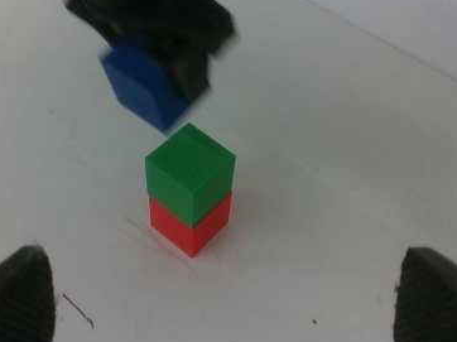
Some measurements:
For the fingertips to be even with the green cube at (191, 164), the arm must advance 30 cm.
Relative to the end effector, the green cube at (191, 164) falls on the left.
